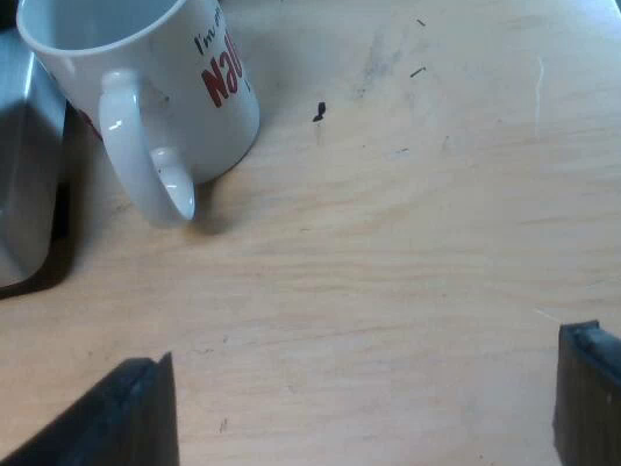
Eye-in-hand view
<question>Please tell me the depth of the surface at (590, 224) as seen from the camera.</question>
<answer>Close to 301 millimeters.</answer>
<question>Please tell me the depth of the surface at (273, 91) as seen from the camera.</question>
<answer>Close to 386 millimeters.</answer>
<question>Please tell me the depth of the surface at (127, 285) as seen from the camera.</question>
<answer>Close to 338 millimeters.</answer>
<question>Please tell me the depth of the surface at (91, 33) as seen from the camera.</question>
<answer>Close to 344 millimeters.</answer>
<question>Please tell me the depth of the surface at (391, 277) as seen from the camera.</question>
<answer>Close to 309 millimeters.</answer>
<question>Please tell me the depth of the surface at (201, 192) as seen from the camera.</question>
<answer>Close to 359 millimeters.</answer>
